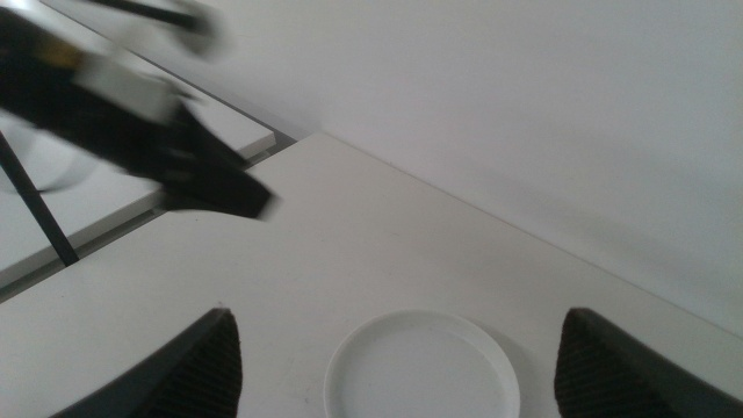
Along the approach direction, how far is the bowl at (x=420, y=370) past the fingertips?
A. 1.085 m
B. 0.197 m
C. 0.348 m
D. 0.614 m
C
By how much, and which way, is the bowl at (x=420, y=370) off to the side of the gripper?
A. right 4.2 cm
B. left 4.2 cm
A
